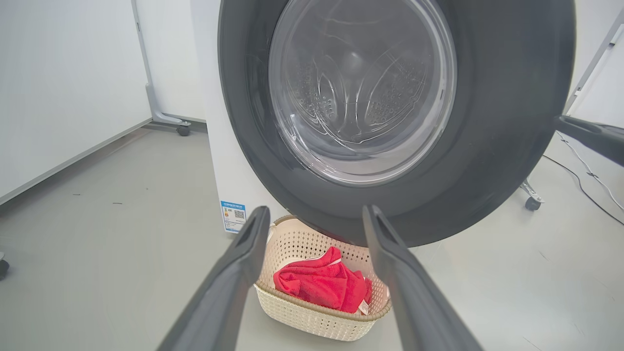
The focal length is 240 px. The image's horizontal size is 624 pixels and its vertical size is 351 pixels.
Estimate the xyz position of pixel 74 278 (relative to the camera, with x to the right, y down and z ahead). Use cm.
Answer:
(-45.8, 17.5, 43.4)

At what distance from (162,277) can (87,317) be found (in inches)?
5.13

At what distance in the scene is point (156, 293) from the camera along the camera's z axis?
0.465m

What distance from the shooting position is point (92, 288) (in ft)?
1.418

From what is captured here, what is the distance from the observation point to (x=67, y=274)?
0.433 metres

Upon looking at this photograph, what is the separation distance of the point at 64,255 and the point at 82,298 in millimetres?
114

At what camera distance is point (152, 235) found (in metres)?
0.561

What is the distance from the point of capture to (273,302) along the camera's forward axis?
430 millimetres

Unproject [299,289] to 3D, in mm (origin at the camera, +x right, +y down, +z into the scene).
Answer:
(-27, 200, 464)

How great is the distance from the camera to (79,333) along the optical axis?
37.4 centimetres

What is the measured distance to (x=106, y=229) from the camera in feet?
1.738

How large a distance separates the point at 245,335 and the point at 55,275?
0.383m

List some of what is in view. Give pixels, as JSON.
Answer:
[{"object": "cable", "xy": [579, 181]}, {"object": "cream basket", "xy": [312, 317]}]

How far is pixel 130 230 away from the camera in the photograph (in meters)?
0.550

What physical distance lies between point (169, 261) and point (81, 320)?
0.565 ft
